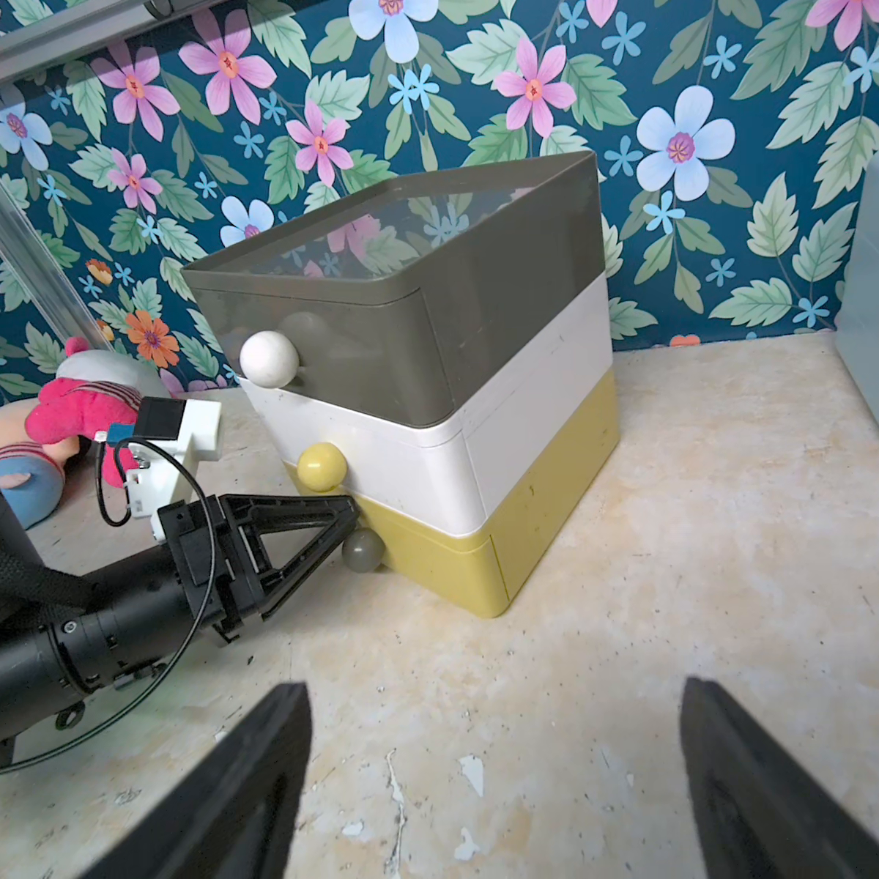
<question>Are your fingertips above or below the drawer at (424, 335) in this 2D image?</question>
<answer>Below.</answer>
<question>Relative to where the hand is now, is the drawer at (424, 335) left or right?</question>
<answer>Left.</answer>
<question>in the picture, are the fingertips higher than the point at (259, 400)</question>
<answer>No.</answer>
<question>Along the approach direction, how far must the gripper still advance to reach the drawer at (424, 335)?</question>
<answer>147 millimetres.</answer>
